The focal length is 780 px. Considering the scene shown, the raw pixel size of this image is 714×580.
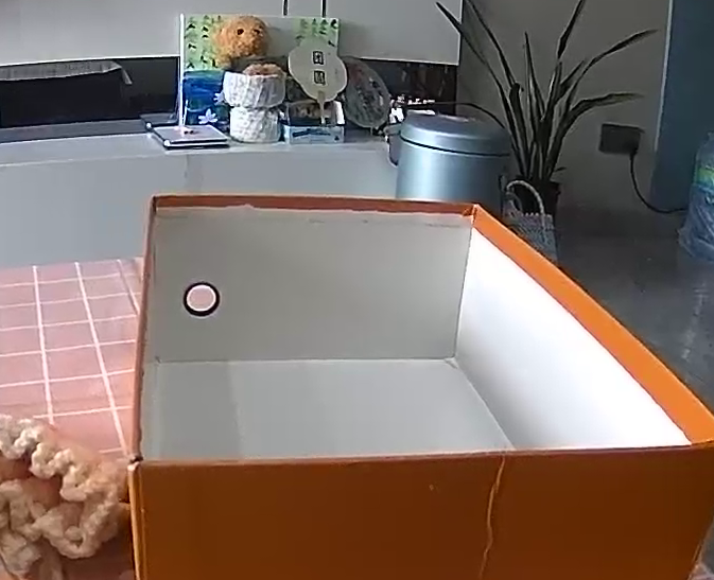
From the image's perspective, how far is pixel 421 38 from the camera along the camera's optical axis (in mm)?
2015

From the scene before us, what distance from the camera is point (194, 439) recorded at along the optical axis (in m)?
0.43

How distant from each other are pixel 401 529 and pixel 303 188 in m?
1.57

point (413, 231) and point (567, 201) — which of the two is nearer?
point (413, 231)

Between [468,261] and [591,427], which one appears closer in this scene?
[591,427]

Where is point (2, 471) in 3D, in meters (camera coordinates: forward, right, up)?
(0.309, -0.150, -0.076)

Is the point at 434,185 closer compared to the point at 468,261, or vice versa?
the point at 468,261

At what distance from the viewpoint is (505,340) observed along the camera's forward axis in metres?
0.47

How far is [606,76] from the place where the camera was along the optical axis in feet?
7.44

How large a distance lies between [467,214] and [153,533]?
1.144 ft

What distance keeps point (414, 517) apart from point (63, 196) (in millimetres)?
1503

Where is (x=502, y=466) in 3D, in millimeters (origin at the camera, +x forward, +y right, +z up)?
(239, 46, -52)

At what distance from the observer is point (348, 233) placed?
0.50 metres

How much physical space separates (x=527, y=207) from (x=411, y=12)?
1.884 ft

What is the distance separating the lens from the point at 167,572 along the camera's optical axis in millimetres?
226

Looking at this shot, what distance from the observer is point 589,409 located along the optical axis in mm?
381

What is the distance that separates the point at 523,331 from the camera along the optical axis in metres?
0.45

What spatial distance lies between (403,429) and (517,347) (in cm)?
8.2

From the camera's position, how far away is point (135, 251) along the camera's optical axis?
1678mm

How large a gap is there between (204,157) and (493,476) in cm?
151.2

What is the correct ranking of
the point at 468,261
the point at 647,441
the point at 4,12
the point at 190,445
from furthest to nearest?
the point at 4,12, the point at 468,261, the point at 190,445, the point at 647,441

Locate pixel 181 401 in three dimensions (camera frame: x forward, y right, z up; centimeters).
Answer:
(46.5, -10.4, -6.6)

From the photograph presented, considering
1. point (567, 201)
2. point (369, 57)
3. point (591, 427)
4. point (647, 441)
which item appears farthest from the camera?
point (567, 201)
